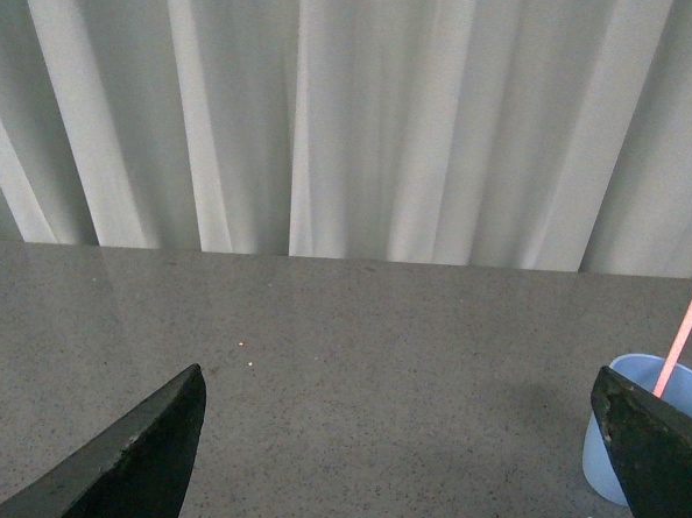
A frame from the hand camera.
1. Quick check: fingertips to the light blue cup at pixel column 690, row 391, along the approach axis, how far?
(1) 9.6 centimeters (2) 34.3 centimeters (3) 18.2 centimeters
(3) 18.2 centimeters
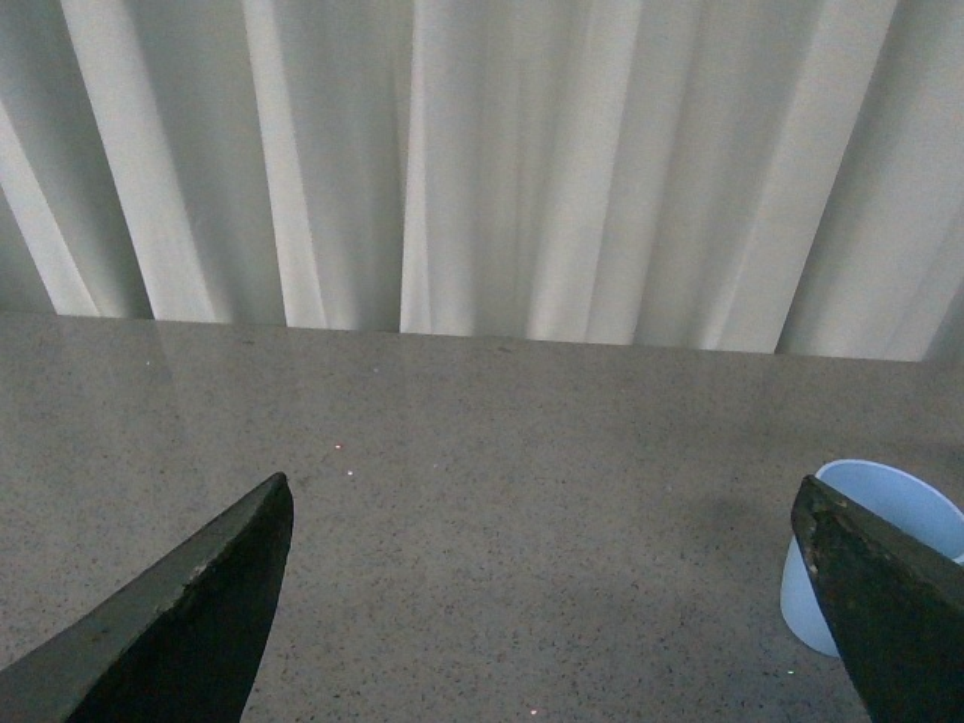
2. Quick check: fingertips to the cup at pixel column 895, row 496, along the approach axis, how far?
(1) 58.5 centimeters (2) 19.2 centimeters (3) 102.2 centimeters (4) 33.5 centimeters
(2) 19.2 centimeters
